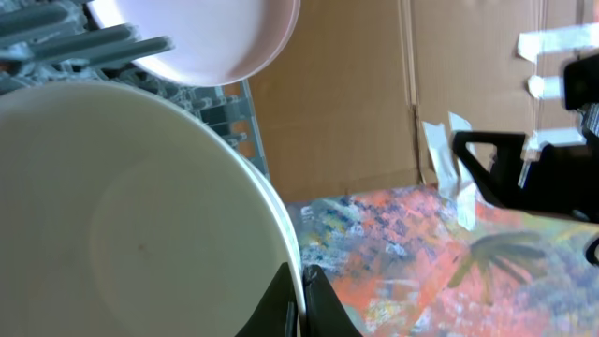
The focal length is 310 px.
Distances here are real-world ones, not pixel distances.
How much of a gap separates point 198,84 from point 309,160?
0.55m

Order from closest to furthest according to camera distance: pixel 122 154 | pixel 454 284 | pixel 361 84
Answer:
pixel 122 154 < pixel 361 84 < pixel 454 284

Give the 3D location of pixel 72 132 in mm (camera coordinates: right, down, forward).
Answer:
(-86, -14, 113)

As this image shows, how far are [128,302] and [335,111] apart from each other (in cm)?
71.0

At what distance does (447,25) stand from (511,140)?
58.8 centimetres

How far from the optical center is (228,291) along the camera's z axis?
0.12 metres

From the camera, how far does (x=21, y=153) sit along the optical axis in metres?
0.11

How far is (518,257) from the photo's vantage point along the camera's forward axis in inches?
35.19

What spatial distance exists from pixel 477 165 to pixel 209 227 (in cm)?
22.8

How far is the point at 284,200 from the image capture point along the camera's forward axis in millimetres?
872

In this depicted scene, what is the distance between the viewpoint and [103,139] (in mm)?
116

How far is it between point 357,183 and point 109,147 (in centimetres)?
76.5

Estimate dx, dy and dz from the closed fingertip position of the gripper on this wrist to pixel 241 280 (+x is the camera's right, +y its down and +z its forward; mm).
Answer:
(-23, 11, 27)

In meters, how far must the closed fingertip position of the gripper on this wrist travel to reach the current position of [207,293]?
0.05

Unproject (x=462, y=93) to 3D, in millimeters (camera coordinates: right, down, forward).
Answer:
(410, -193, 763)

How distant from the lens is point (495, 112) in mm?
773

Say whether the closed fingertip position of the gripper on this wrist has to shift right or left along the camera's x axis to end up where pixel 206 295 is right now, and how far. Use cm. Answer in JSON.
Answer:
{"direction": "left", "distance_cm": 3.9}

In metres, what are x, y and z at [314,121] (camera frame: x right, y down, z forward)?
(0.036, -0.126, 0.800)

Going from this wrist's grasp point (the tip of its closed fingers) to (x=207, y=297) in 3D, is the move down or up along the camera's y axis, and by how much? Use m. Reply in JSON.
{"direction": "down", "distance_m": 0.020}

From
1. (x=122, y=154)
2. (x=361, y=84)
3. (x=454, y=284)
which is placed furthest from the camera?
(x=454, y=284)

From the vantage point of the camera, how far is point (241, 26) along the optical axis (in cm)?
31.2

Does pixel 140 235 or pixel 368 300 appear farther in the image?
pixel 368 300

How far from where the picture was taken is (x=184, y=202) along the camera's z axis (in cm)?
12.3

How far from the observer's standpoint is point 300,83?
2.545 ft

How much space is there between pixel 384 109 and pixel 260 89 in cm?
32.2

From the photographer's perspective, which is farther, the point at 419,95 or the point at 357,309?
the point at 357,309

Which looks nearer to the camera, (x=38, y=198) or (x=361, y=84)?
(x=38, y=198)
